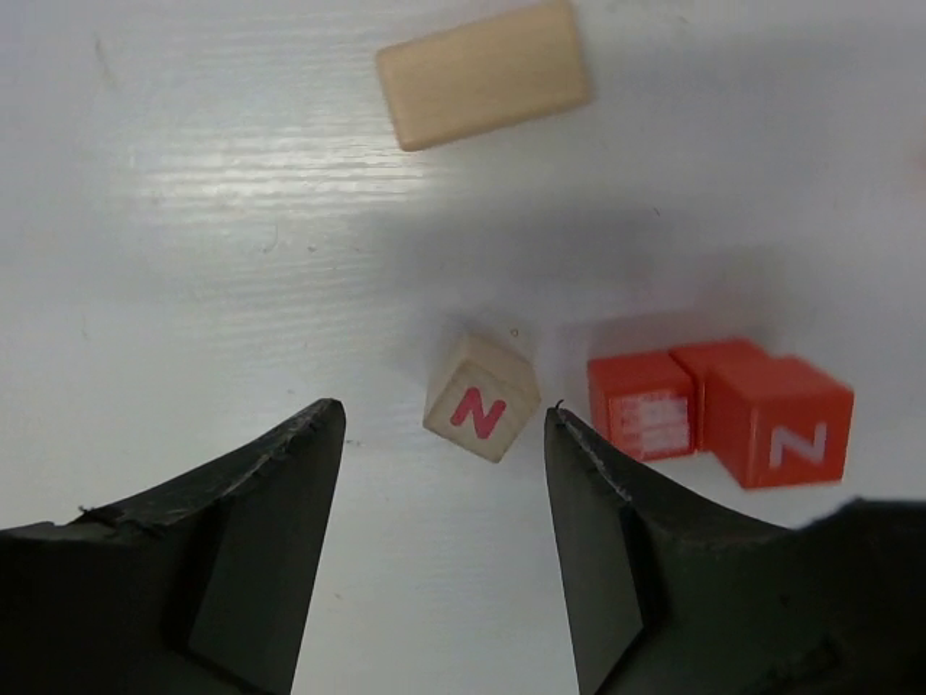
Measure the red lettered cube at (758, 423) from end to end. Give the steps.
Actual size ~ 4.2 cm
Opposite edges: (704, 428), (851, 416)
Size in pixels = sqrt((851 - 704)**2 + (428 - 416)**2) = 147 px
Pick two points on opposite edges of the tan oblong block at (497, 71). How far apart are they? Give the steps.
Actual size ~ 5.9 cm
Opposite edges: (388, 102), (580, 49)
Size in pixels = sqrt((580 - 388)**2 + (102 - 49)**2) = 199 px
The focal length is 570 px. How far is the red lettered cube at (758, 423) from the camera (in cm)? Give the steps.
Distance = focal length * actual size / size in pixels = 570 * 4.2 / 147 = 16.3 cm
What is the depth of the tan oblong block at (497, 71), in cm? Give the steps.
Distance = focal length * actual size / size in pixels = 570 * 5.9 / 199 = 16.9 cm
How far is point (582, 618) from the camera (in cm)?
9.9
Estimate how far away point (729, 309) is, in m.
0.207
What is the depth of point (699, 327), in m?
0.210
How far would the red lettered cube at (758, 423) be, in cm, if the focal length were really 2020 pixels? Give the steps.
Distance = focal length * actual size / size in pixels = 2020 * 4.2 / 147 = 57.7 cm
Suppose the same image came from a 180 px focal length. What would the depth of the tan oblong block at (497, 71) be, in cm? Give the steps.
Distance = focal length * actual size / size in pixels = 180 * 5.9 / 199 = 5.3 cm
